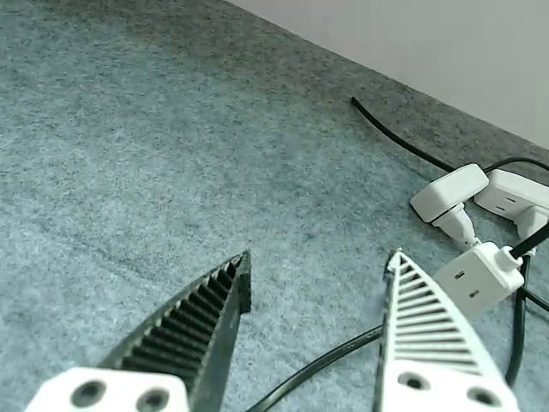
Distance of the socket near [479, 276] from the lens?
206 mm
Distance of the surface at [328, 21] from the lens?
378 mm
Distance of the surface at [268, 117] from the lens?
313 mm
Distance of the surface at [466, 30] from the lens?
339 mm
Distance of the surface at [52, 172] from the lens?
234 mm
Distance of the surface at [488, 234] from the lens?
292 mm
